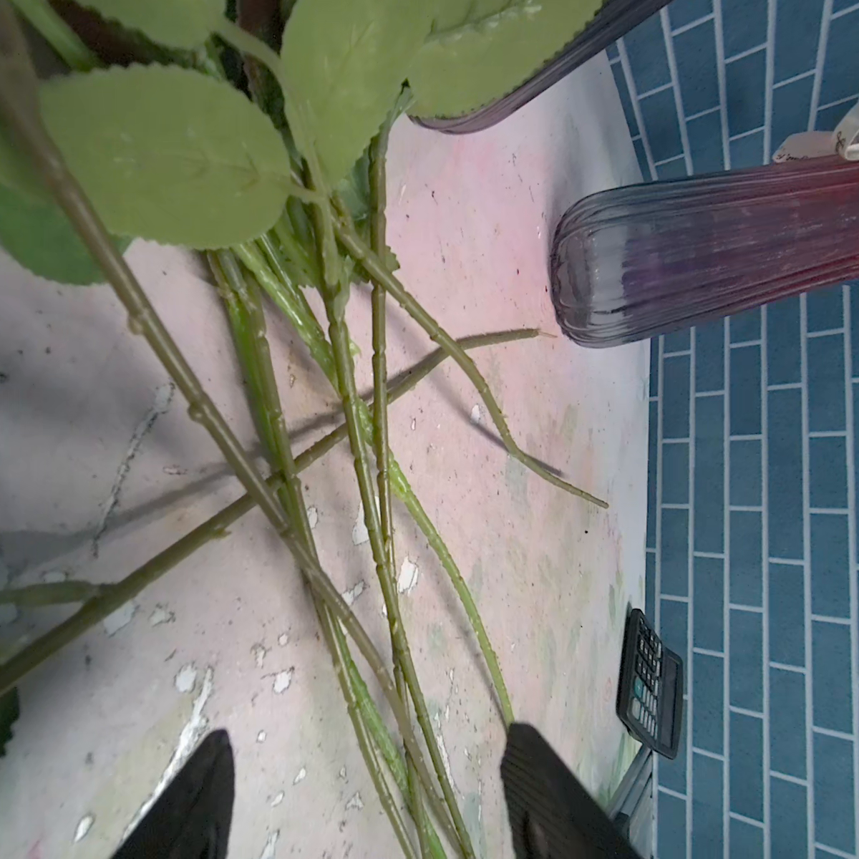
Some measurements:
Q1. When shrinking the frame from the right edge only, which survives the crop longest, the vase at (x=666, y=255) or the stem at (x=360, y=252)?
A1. the stem

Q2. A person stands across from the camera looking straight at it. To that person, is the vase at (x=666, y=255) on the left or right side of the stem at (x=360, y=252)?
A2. left

